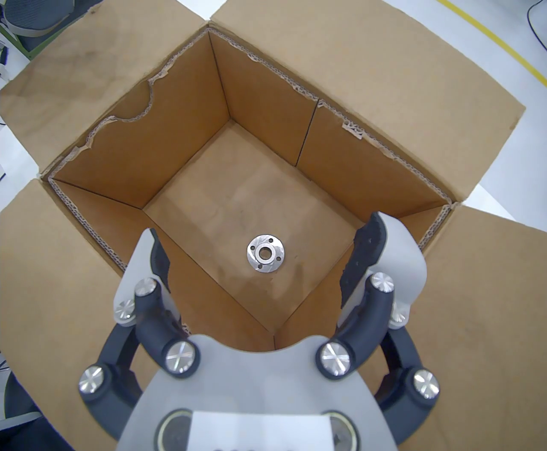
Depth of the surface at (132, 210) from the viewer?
30 cm
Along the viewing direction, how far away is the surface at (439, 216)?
17 cm
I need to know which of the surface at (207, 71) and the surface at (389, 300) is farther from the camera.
the surface at (207, 71)
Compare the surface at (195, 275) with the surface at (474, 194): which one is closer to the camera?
the surface at (195, 275)
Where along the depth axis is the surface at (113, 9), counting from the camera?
20 cm
